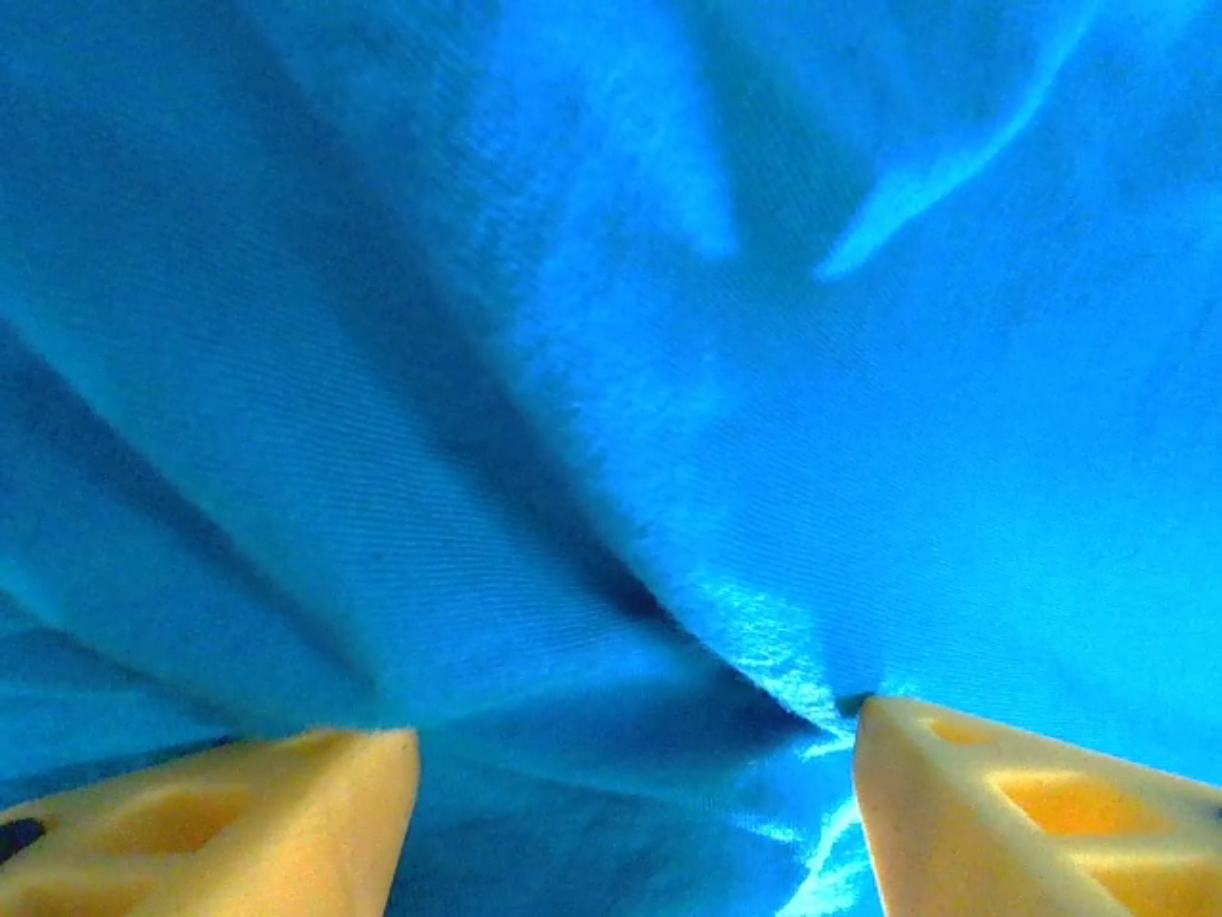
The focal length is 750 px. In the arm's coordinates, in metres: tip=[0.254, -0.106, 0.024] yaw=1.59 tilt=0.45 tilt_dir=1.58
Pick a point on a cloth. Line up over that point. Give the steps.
Cloth: pixel (575, 390)
Where the gripper would land: (624, 736)
Offset right in the picture ≈ -0.005 m
Offset up in the picture ≈ 0.046 m
Picture right, in the arm's axes = (cos(yaw), sin(yaw)) = (cos(1.59), sin(1.59)) = (-0.019, 1.000)
Picture up, in the arm's axes = (-sin(yaw), cos(yaw)) = (-1.000, -0.019)
Move = offset right × picture right + offset up × picture up = -0.005 × (-0.019, 1.000) + 0.046 × (-1.000, -0.019) = (-0.046, -0.006) m
Target = tip + move = (0.254, -0.106) + (-0.046, -0.006) = (0.208, -0.112) m
Distance to move = √((-0.046)² + (-0.006)²) = 0.046 m
Lined up before moving (within 0.02 m)? 0.046 ≥ 0.02, so no
